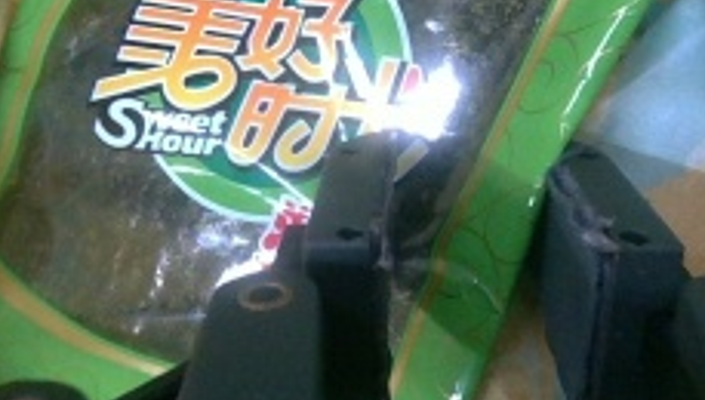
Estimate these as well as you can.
Q1. Range to point (497,63)?
A1. 4.2 inches

Q2. At what distance from the camera does point (651,235) appear?
A2. 2.8 inches

Q3. Next: point (404,72) or point (684,318), which is closer to the camera?
A3. point (684,318)

Q4. depth from camera for point (250,346)
A4. 2.5 inches

Q5. Do you think point (334,216) or point (284,84) is closer to the camera?
A5. point (334,216)

